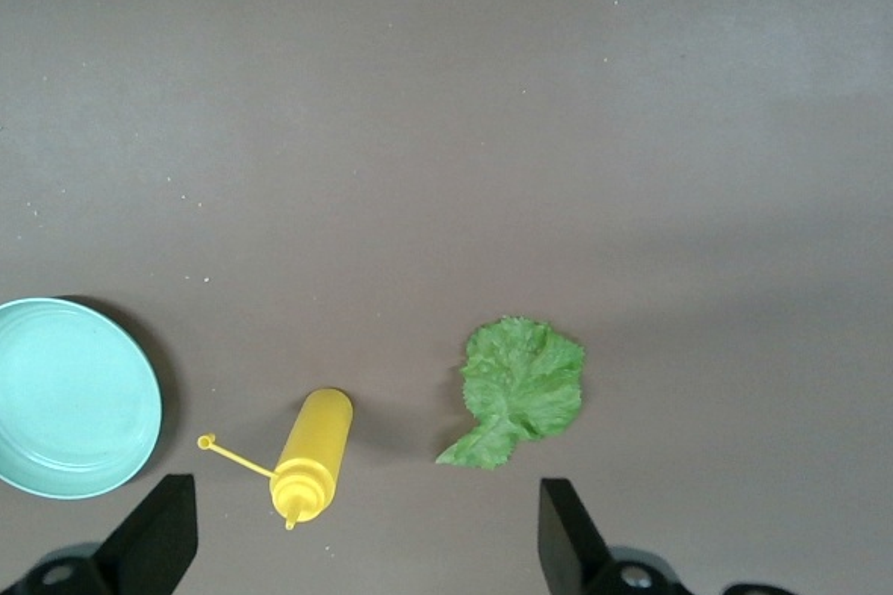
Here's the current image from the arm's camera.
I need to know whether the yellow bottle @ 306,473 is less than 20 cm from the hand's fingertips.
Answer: no
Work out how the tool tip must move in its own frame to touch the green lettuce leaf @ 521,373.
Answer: right: 11.4 cm, then down: 7.1 cm, then forward: 36.8 cm
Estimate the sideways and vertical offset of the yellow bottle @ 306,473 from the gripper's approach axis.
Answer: left: 6.2 cm, then down: 10.7 cm
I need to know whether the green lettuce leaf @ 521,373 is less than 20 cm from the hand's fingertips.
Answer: no
